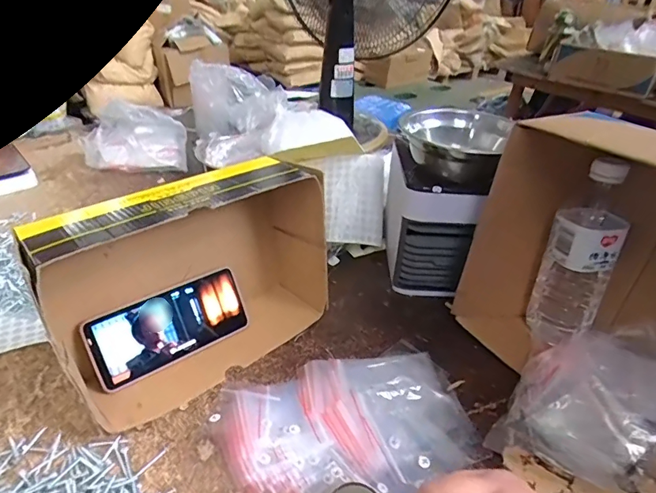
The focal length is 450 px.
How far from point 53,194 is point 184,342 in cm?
47.6

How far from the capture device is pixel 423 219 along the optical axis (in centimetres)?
54.8

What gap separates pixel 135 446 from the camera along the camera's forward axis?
1.349 feet

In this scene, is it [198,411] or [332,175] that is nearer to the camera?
[198,411]

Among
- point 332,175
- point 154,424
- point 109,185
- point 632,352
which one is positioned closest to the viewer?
point 154,424

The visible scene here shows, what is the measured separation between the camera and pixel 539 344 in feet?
1.701

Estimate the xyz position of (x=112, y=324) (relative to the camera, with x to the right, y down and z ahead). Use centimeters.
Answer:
(-21.8, 7.8, 45.4)

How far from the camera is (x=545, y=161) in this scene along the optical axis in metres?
0.458

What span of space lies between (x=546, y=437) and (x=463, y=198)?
260mm

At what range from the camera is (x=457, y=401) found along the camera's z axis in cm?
46.8

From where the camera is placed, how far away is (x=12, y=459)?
1.286ft

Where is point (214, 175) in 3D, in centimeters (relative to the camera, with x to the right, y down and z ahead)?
(-12.1, -7.5, 47.5)

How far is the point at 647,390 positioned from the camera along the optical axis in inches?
16.51

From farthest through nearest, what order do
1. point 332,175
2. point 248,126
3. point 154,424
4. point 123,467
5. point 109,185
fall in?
1. point 248,126
2. point 109,185
3. point 332,175
4. point 154,424
5. point 123,467

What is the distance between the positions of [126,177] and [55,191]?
121mm

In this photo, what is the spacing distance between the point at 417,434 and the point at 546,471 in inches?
4.66

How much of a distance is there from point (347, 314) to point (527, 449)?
0.244 m

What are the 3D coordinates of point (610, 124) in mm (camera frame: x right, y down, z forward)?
(281, -121, 446)

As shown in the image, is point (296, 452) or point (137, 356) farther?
point (137, 356)

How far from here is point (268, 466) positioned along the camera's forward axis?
390mm

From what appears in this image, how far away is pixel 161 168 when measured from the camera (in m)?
0.873

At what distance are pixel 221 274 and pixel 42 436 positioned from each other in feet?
0.741

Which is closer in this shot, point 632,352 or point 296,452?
point 296,452
